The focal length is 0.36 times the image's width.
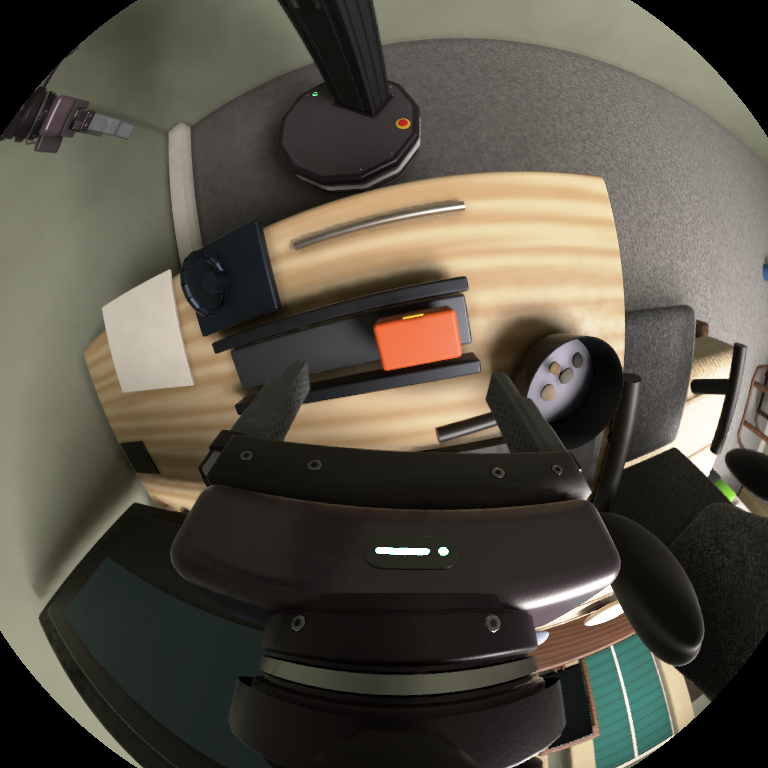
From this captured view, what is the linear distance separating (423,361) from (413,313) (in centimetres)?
6.2

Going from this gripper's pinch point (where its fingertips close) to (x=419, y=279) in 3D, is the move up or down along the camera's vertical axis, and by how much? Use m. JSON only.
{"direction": "up", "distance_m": 0.153}

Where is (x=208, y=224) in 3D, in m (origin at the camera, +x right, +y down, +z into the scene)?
(-0.888, -0.807, 1.029)

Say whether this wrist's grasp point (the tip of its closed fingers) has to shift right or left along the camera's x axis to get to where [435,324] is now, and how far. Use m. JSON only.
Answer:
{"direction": "right", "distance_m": 0.050}

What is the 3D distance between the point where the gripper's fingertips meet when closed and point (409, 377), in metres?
0.21

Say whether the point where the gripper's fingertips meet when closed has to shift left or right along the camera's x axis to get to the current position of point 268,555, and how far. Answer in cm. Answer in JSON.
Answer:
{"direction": "left", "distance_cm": 3.3}

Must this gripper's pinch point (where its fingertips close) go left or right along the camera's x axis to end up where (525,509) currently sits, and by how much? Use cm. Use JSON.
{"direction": "right", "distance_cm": 2.6}

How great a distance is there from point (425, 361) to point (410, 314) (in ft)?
0.20

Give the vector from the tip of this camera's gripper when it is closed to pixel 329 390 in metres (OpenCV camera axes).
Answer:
(-0.088, 0.011, 0.229)

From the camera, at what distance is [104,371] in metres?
0.53

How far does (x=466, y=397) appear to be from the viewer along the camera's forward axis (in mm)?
444

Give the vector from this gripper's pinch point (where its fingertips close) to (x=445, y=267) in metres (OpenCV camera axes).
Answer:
(0.081, -0.170, 0.211)

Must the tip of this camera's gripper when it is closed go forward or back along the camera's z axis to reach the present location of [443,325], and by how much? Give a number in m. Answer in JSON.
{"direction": "forward", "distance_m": 0.145}

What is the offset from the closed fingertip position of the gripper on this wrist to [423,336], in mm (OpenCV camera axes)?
(37, -53, 152)

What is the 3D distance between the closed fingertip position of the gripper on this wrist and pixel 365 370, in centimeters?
28.5

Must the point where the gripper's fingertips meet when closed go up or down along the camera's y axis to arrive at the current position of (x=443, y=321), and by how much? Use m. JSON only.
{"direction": "up", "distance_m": 0.070}

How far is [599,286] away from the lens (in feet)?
1.14

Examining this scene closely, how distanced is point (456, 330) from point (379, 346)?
93 mm

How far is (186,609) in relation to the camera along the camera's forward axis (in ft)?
0.86

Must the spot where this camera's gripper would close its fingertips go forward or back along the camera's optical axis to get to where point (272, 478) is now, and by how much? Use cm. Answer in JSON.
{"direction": "back", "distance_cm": 9.9}
